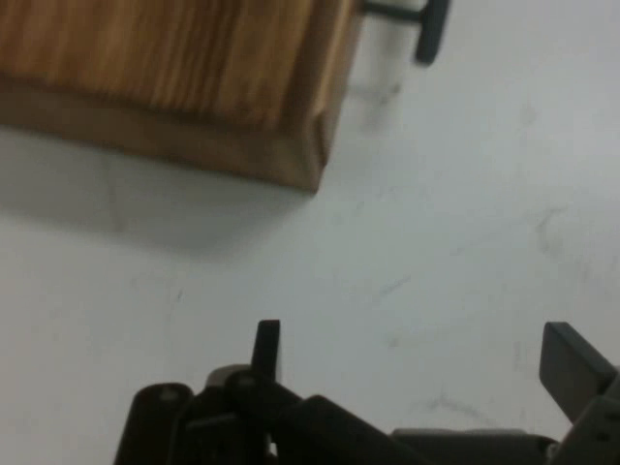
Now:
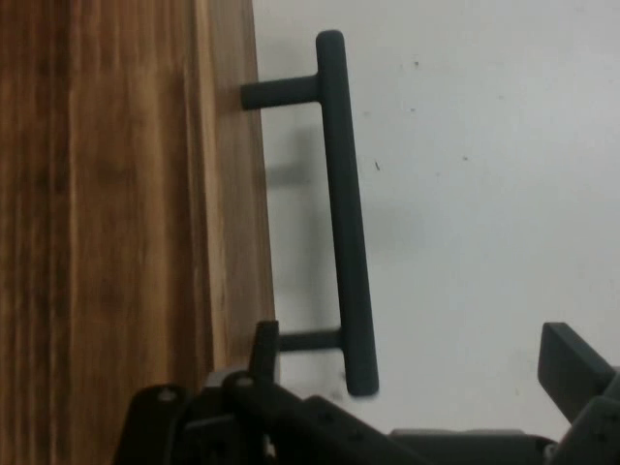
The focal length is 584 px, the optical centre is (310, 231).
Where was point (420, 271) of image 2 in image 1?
[468, 34]
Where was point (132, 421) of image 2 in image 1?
on the gripper
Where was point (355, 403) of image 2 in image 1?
[388, 112]
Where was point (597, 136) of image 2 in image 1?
out of view
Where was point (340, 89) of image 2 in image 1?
out of view
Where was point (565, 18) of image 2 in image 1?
out of view
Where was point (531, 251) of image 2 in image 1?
[555, 42]
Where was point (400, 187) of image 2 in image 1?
out of view
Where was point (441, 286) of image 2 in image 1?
[480, 48]
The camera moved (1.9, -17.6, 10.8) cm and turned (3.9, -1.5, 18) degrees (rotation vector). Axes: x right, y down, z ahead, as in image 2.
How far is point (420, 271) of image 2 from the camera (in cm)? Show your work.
In image 1: (468, 34)
Lens distortion: small
Corrected for the turn = (468, 34) rotated by (-3.9, 1.5, -18) degrees = (419, 35)
Shift in y = 35 − 271 = -236 px
Pixels from centre = 35 − 231 = -196 px
Depth = (focal length × move down − pixels from centre × move ahead) / shift = (584 × (-17.6) − (-196) × 10.8) / (-236) = (-10278.4 − (-2116.8)) / (-236) = -8161.6 / (-236) = 34.6 cm
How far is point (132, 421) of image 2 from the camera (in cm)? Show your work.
In image 1: it moves with the camera, so can't triangulate
Estimated depth ≈ 11.3 cm
